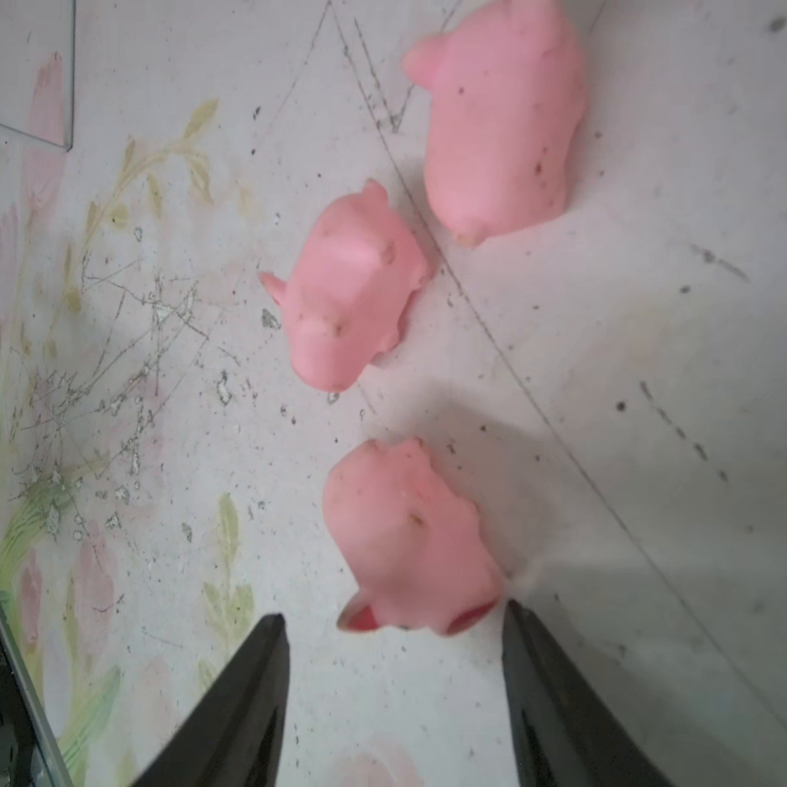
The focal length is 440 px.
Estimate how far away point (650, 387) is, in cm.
8.8
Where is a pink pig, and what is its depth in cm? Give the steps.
Location: (499, 72)
Opposite edges: (429, 133), (586, 104)
Size in the image = √((586 − 429)² + (133 − 104)²) = 160 px
True size ≈ 3.1 cm
Distance from the camera = focal length × true size / size in the image = 440 × 3.1 / 160 = 8.5 cm
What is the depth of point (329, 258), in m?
0.103
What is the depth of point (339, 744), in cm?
13.7
